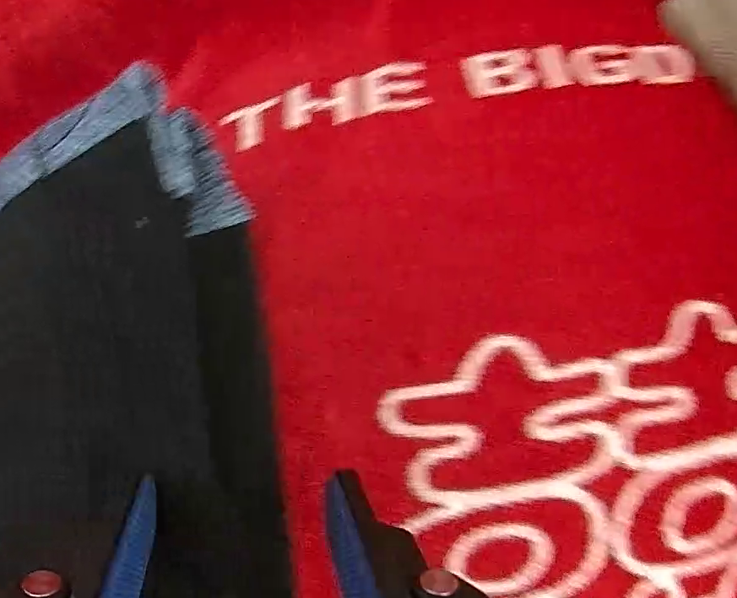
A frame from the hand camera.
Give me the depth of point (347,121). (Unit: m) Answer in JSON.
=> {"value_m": 0.213}
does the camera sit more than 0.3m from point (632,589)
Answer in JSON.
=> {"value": false}
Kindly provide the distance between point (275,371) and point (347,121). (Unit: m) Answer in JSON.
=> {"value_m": 0.109}
